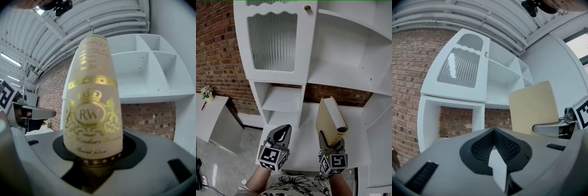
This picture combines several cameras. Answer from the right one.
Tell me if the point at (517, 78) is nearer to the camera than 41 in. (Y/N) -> Y
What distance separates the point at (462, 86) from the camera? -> Its depth is about 26.5 cm.
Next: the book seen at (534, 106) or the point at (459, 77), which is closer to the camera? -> The book seen at (534, 106) is closer to the camera.
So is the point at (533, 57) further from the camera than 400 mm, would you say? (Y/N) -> Y
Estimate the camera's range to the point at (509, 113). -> Roughly 79.5 cm from the viewpoint.
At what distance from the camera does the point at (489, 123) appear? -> Looks like 62.2 cm.
